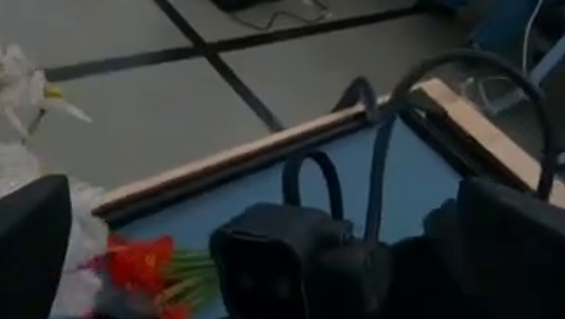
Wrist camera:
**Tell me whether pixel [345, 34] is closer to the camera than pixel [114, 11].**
No

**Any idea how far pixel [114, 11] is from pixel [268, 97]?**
About 0.73m

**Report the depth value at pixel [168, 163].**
About 1.82m

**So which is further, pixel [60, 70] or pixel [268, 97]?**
Pixel [268, 97]

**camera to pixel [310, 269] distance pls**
About 0.23m

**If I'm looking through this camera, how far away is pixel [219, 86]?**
About 2.20m

